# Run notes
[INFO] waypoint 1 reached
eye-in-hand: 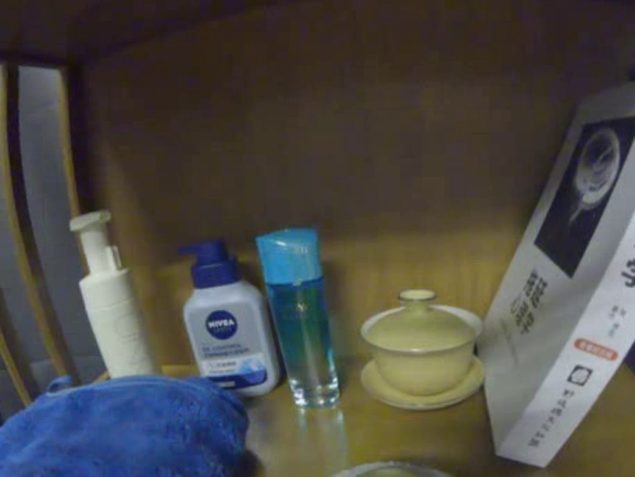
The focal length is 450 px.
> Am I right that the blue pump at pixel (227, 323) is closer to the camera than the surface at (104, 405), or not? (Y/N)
N
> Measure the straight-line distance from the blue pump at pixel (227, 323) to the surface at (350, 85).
They're about 9.0 inches apart.
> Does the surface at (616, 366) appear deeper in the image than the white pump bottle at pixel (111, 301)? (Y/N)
N
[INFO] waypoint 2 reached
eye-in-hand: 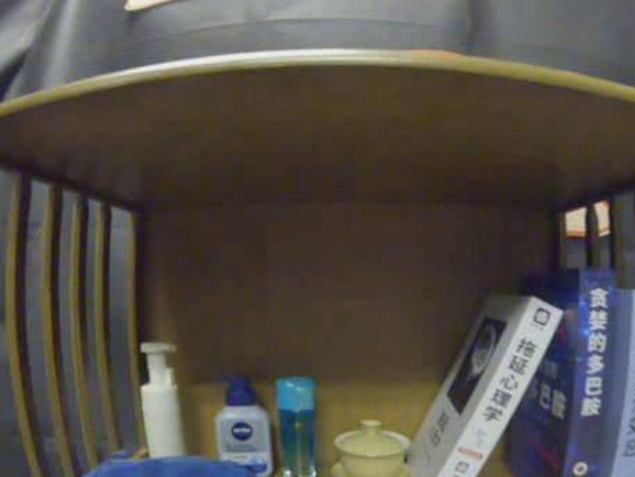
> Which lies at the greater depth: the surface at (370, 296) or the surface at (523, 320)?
Farther: the surface at (370, 296)
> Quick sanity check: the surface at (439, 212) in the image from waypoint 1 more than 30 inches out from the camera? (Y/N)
N
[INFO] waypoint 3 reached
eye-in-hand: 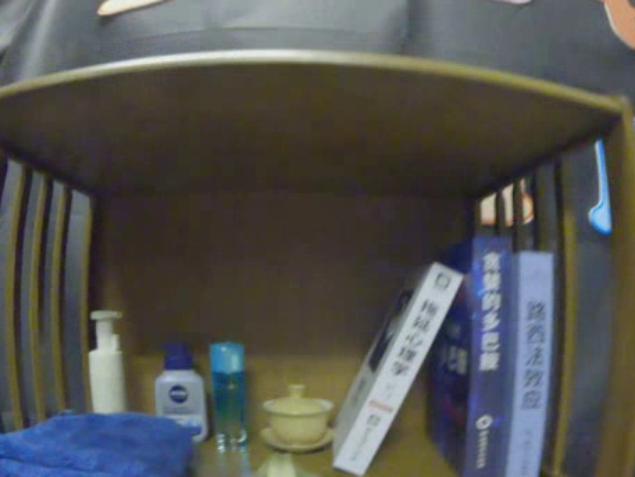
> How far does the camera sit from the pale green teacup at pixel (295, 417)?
It's 17.8 inches away.
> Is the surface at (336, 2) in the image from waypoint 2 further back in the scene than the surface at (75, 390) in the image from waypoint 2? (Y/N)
Y
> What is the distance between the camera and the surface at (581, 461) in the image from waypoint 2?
11.2 inches.
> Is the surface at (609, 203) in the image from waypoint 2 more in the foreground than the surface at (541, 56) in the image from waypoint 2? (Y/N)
Y
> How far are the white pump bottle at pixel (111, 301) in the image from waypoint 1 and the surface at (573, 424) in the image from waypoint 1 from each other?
Around 12.7 inches.
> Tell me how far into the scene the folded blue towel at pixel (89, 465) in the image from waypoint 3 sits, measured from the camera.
Depth: 10.9 inches.
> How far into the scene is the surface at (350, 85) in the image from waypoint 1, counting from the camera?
Roughly 13.7 inches.
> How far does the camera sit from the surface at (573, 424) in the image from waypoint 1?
7.2 inches, roughly.
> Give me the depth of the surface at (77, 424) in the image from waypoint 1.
I'd estimate 8.4 inches.
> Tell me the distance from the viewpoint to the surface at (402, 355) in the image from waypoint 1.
10.2 inches, roughly.
